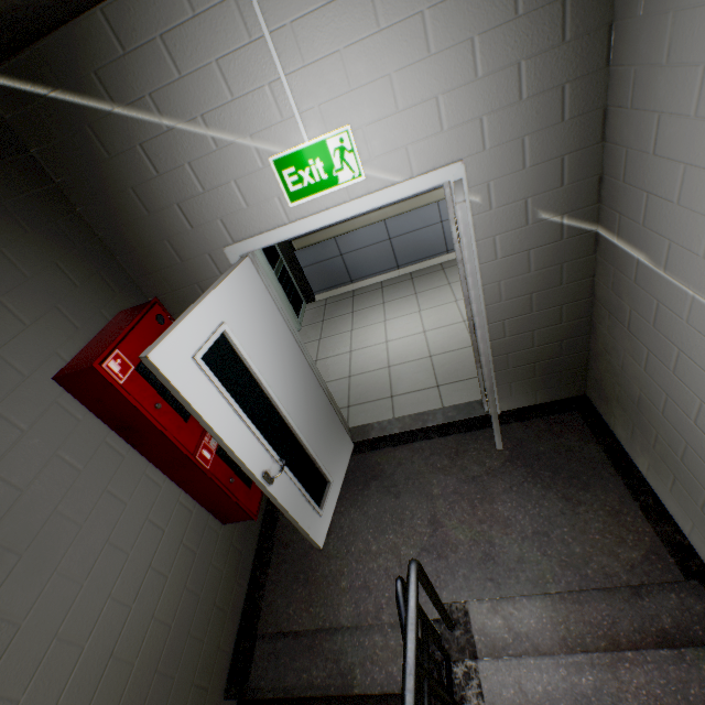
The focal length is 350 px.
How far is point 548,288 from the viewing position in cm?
244

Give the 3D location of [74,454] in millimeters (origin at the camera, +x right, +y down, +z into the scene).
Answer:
(-1417, 519, 1796)

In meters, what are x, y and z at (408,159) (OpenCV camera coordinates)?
(0.31, -1.08, 1.97)

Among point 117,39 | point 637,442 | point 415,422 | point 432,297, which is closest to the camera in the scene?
point 117,39

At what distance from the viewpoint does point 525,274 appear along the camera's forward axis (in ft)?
7.82

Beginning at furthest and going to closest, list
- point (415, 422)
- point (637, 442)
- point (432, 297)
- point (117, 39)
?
point (432, 297) → point (415, 422) → point (637, 442) → point (117, 39)

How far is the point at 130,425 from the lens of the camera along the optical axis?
2.00 meters

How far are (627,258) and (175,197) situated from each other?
2.63 m

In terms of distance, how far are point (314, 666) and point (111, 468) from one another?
5.81ft

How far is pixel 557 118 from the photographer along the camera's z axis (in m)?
1.84

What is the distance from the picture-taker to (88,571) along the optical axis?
1722 mm

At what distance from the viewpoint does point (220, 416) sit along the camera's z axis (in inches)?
77.7

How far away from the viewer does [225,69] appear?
175cm

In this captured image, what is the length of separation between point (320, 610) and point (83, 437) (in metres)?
1.92

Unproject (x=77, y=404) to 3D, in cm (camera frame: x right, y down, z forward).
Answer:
(-146, 28, 188)

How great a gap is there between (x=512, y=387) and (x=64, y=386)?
311 centimetres

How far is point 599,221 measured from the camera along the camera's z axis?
2.14 m

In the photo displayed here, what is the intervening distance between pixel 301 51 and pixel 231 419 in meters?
1.92

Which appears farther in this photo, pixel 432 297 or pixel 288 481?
pixel 432 297

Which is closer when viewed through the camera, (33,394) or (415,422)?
(33,394)

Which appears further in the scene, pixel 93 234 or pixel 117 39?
pixel 93 234

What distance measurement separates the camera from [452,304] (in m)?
4.75

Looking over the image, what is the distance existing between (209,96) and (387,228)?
12.8 ft
